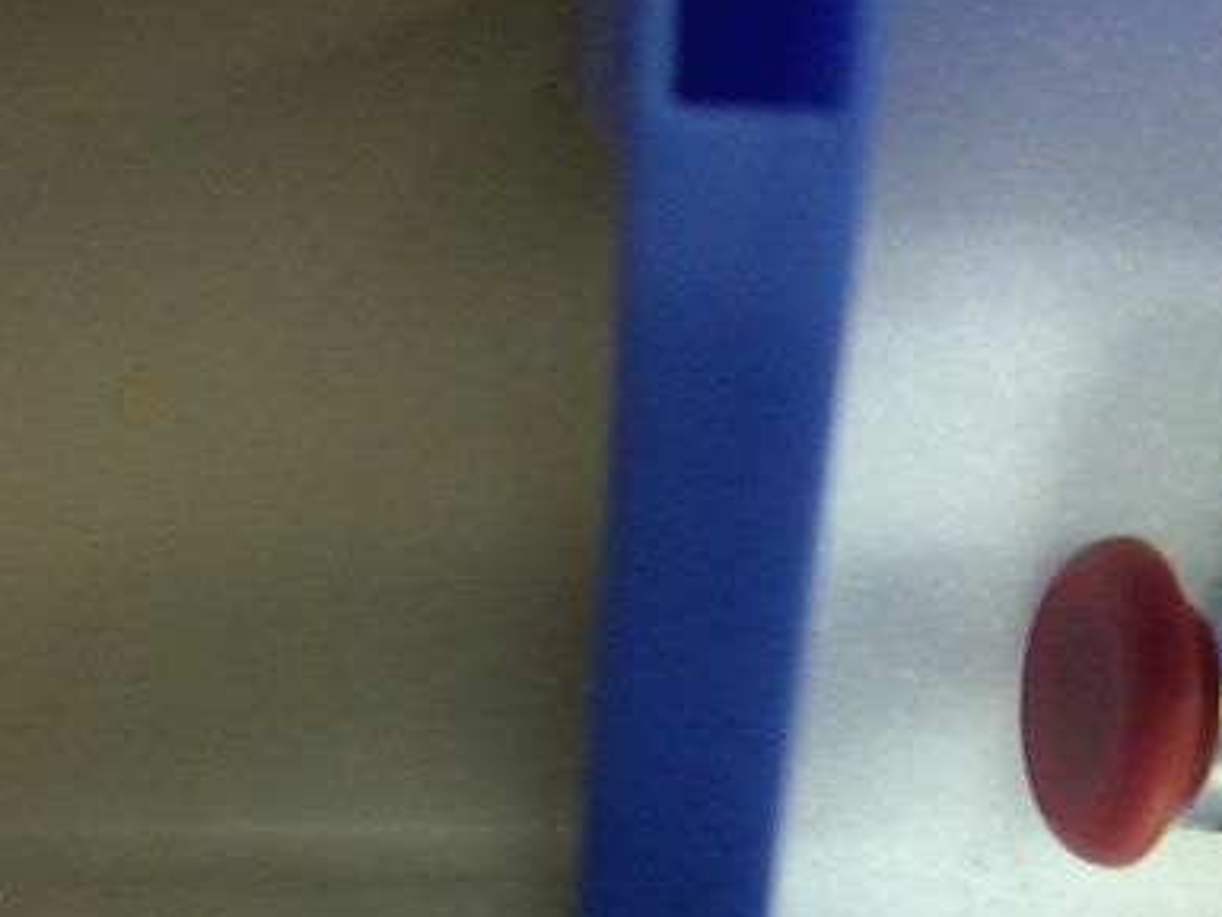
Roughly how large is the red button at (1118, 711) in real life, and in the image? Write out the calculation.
Real span ≈ 3.6 cm
Endpoints: (1118, 536), (1118, 864)
Apparent span = 864 - 536 = 328 px
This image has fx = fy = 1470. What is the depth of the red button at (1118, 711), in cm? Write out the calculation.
Distance = focal length · real span / apparent span = 1470 · 3.6 / 328 = 16.1 cm
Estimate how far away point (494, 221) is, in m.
0.197
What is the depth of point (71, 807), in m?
0.225
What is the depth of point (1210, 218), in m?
0.175
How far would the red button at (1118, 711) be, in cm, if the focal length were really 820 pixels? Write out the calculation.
Distance = focal length · real span / apparent span = 820 · 3.6 / 328 = 9.0 cm
